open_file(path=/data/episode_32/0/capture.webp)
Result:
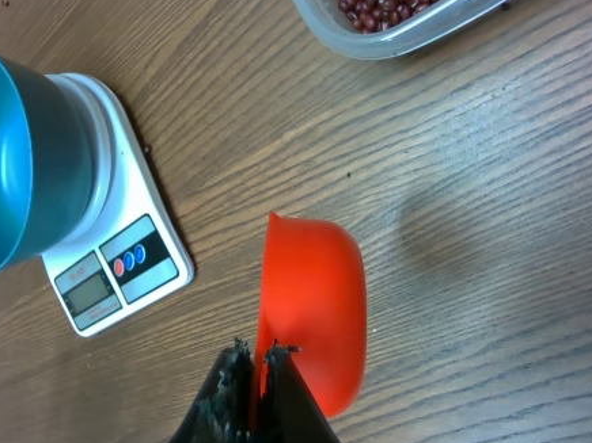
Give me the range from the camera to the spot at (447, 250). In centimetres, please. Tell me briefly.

I'd estimate 26.0 cm.

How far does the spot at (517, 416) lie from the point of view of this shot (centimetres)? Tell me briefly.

About 25.0 cm from the camera.

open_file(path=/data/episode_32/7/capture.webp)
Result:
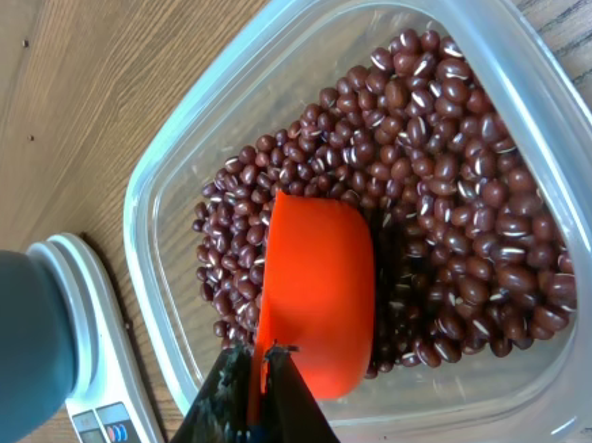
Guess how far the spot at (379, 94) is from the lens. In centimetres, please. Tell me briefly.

13.2 cm from the camera.

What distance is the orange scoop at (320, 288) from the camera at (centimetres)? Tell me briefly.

About 11.9 cm from the camera.

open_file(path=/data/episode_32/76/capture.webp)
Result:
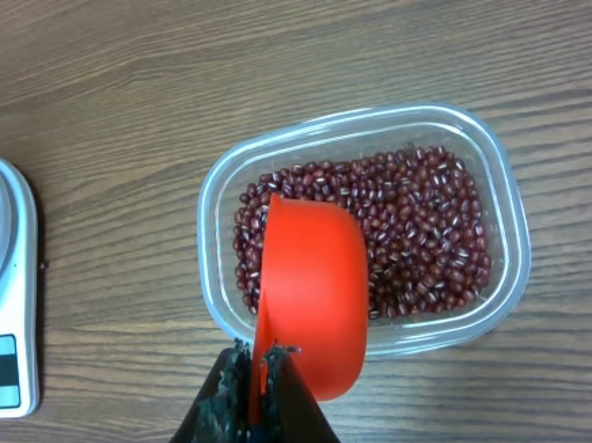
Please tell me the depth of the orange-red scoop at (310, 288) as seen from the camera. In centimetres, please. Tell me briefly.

Looks like 11.7 cm.

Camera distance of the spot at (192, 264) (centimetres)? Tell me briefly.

Its depth is about 31.7 cm.

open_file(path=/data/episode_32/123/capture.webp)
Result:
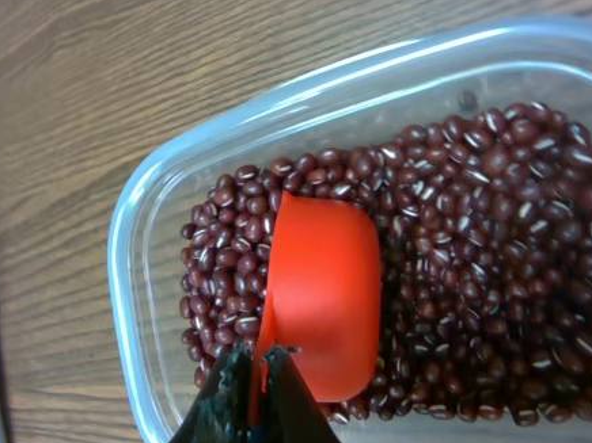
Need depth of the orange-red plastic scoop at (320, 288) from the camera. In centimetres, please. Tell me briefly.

About 11.8 cm from the camera.

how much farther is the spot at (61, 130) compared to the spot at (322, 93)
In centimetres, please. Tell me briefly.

About 13.9 cm.

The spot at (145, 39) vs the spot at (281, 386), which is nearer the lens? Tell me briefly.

Looks like the spot at (281, 386).

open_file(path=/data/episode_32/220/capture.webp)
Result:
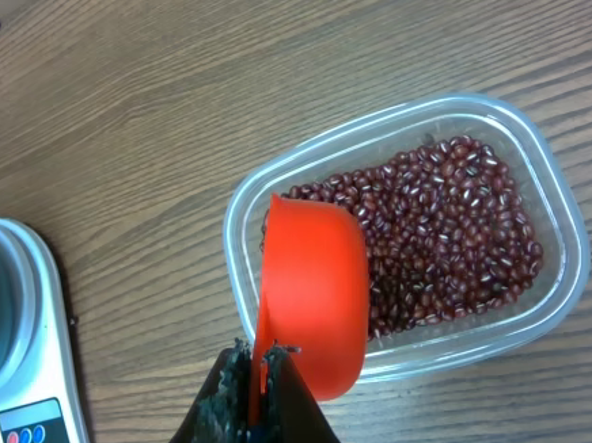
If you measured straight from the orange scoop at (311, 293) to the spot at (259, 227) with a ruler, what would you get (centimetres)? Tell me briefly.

Straight line: 12.9 cm.

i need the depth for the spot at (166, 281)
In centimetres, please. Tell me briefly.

32.5 cm or so.

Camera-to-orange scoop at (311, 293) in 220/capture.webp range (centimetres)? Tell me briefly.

I'd say 11.7 cm.

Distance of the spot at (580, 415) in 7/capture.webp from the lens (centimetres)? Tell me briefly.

I'd estimate 7.9 cm.

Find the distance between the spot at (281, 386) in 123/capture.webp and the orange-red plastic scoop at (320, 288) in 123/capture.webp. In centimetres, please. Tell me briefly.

Estimated: 4.5 cm.

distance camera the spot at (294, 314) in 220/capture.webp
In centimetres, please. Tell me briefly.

11.5 cm, roughly.

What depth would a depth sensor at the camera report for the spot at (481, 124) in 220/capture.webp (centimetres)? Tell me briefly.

Looks like 21.1 cm.

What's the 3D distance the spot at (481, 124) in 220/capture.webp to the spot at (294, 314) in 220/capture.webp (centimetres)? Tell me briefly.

I'd say 14.7 cm.

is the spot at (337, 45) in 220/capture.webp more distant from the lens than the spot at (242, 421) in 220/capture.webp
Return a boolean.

true

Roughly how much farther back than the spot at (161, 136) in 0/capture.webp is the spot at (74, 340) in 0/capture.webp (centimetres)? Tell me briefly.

Close to 7.1 cm.

